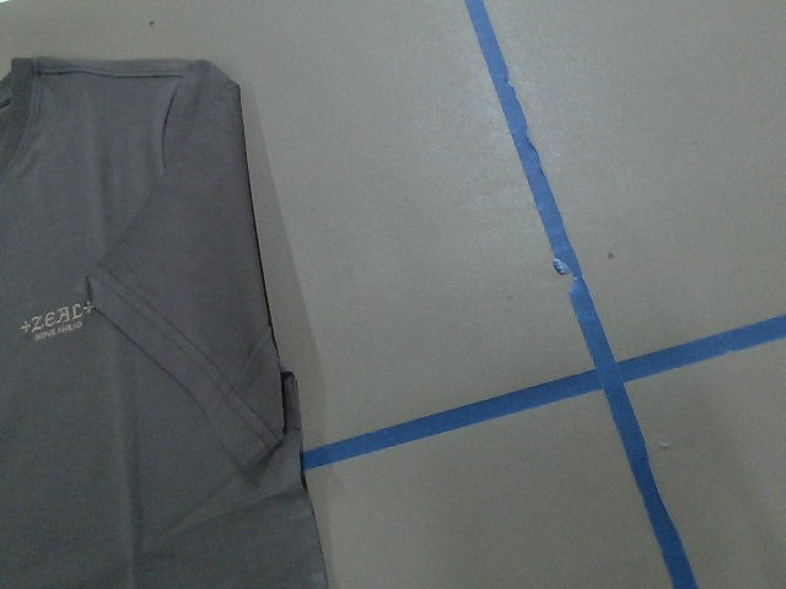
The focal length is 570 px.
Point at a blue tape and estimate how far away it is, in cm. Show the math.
Location: (582, 383)
Endpoints: (303, 460), (597, 379)
Span in pixels = sqrt((597 - 303)^2 + (460 - 379)^2) = 305 px
True span: about 15.7 cm
Distance = focal length * true span / span in pixels = 570 * 15.7 / 305 = 29.3 cm
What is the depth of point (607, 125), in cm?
31.1
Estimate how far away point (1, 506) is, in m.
0.333
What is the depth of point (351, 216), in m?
0.332
